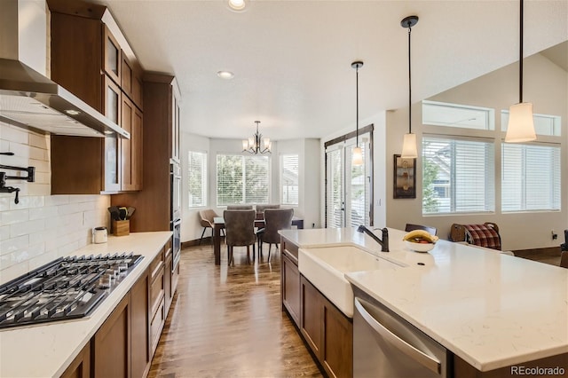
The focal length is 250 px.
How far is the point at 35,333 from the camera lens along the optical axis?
0.89m

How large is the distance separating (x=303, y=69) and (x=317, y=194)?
4592 mm

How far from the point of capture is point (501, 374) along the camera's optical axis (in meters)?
0.75

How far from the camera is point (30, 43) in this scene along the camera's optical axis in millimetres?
1341

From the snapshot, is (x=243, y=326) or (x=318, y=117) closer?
(x=243, y=326)

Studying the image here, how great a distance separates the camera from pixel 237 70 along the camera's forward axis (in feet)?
8.95

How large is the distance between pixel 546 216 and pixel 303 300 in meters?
6.22

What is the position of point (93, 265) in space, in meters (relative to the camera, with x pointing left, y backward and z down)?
(1.18, -1.56, 0.47)

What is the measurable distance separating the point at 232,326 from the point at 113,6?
9.28 ft

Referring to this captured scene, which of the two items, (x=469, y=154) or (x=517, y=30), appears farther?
(x=469, y=154)

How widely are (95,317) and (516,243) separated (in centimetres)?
687

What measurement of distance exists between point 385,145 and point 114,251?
3.96 metres

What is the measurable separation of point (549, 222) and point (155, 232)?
7.45m

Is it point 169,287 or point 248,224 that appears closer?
point 169,287

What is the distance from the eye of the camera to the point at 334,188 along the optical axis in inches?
245

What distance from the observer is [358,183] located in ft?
16.9

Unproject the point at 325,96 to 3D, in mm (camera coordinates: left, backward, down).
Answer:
(-578, -3547, -1298)

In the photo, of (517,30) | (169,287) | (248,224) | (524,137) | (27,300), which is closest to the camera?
(27,300)

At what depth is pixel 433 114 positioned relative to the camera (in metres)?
4.67

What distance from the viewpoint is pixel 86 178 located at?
1.73 m

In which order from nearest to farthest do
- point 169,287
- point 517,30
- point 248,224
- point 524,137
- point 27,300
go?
point 27,300 → point 524,137 → point 517,30 → point 169,287 → point 248,224

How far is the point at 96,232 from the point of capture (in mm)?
2188

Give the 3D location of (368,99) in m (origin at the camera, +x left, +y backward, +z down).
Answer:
(-1.24, -3.70, -1.30)
